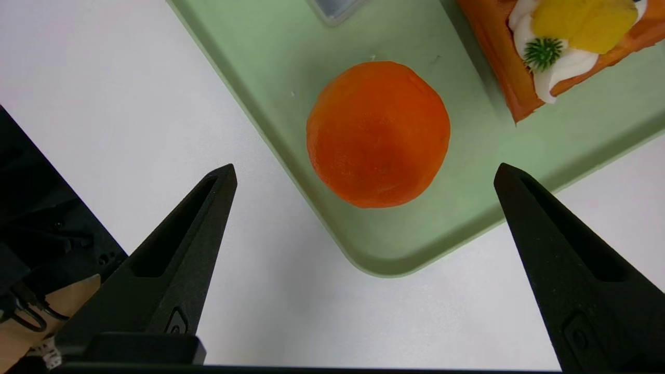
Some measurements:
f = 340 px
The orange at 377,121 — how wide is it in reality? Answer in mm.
Approximately 68 mm
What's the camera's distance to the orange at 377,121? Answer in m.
Approximately 0.142 m
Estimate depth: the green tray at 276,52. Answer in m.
Approximately 0.206 m
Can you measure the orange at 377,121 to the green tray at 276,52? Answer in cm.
Approximately 10.0 cm
